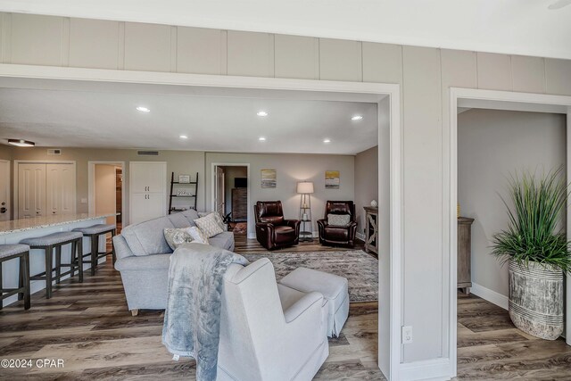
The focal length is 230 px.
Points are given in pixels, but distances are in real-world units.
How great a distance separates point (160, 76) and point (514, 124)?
11.1ft

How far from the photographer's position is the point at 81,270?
10.8 feet

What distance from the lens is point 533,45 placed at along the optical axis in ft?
5.45

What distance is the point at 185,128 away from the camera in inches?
150

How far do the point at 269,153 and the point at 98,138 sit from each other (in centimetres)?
372

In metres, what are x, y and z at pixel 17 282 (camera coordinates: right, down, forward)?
(-3.18, 1.09, 2.71)

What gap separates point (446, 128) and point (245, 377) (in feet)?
6.70

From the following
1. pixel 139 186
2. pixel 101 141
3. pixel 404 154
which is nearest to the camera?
pixel 404 154

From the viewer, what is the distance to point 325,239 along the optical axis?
17.5 ft

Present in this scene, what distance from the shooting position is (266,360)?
3.89ft

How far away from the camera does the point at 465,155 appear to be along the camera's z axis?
9.88 feet

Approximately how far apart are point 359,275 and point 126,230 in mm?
3162

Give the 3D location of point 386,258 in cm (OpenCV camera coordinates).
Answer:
(72, 48, 162)

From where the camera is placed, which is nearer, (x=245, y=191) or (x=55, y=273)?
(x=55, y=273)

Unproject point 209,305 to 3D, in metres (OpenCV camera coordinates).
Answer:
(-0.39, 0.59, 1.16)

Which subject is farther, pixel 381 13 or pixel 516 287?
pixel 516 287

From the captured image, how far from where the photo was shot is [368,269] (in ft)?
12.2

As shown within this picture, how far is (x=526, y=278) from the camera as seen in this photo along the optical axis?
2039mm

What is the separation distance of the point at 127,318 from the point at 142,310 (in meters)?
0.18

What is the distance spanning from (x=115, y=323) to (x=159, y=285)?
18.8 inches

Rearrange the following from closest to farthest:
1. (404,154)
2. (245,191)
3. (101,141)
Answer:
(404,154)
(101,141)
(245,191)

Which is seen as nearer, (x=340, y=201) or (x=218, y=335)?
(x=218, y=335)

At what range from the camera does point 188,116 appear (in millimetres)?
3230
